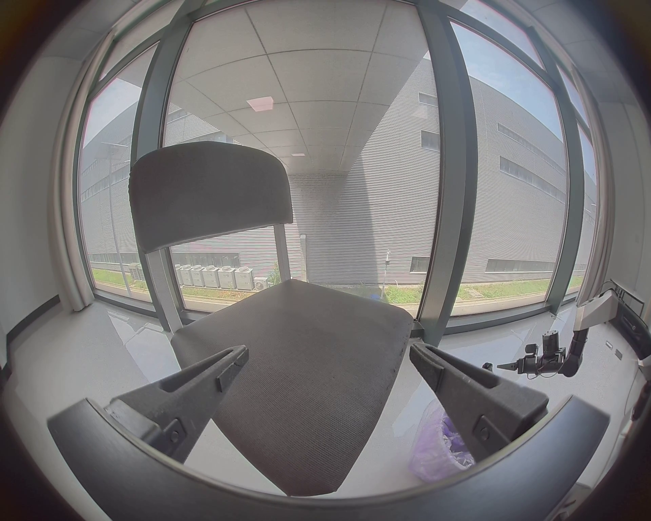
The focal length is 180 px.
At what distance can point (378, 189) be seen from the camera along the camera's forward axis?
26.86 inches

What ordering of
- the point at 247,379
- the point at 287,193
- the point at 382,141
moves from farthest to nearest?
1. the point at 382,141
2. the point at 287,193
3. the point at 247,379

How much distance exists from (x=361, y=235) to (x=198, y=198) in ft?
2.020

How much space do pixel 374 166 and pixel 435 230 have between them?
0.396m

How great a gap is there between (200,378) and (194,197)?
1.121ft

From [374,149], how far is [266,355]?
77.3 centimetres

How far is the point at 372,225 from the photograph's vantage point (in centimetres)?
73.3

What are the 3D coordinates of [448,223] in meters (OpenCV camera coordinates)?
(0.518, -0.157, 0.631)

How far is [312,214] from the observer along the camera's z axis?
725 mm

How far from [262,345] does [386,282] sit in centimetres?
68.5

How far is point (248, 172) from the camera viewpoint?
1.181ft

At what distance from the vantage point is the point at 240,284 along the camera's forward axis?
82.9 cm

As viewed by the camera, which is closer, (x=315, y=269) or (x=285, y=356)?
(x=285, y=356)

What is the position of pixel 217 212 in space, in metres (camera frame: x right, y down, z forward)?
(-0.219, -0.100, 0.321)

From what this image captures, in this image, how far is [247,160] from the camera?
34.9 centimetres

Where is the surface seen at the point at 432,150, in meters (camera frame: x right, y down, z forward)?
(0.467, -0.480, 0.609)

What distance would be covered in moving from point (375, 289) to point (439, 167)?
0.639 m

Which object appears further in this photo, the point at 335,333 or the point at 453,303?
the point at 453,303

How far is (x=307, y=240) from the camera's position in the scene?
2.505 feet

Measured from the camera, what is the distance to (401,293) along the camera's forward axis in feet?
2.729

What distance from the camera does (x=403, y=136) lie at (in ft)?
1.978

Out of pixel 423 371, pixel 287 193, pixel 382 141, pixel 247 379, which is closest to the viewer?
pixel 423 371

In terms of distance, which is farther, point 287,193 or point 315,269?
point 315,269
